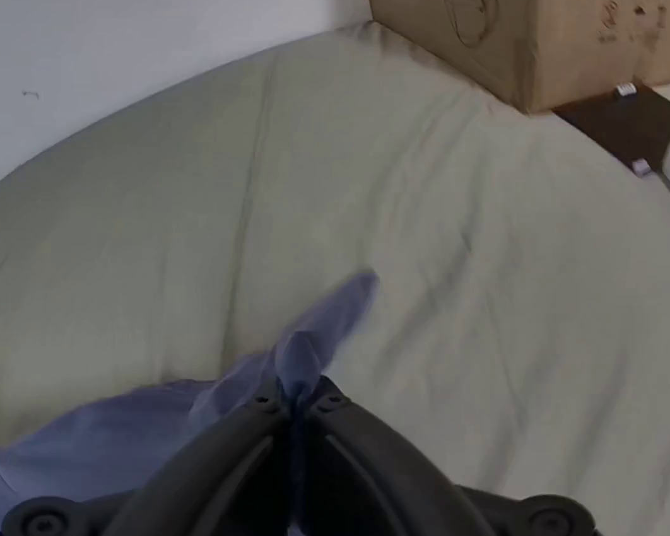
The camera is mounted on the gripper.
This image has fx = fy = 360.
Input: Estimate how far pixel (255, 2) lies from pixel (386, 224) in the physical scene.
Output: roughly 28.4 inches
Input: Straight-line distance, pixel (436, 374) to pixel (397, 191)?
Output: roughly 7.8 inches
Input: Which one is deeper in the image, pixel (386, 224) or pixel (203, 31)?
Output: pixel (203, 31)
Input: Camera-to-pixel (436, 374) range?
Output: roughly 9.8 inches
Input: Please determine how far apart pixel (203, 31) and pixel (193, 466) are.
Output: roughly 36.4 inches
Input: How far back from the lens is pixel (193, 466)?
Output: roughly 2.5 inches
Input: Which is the closer of the two, pixel (397, 191) or pixel (255, 2)?
Output: pixel (397, 191)
Input: i need the depth for pixel (477, 293)
Output: roughly 11.1 inches
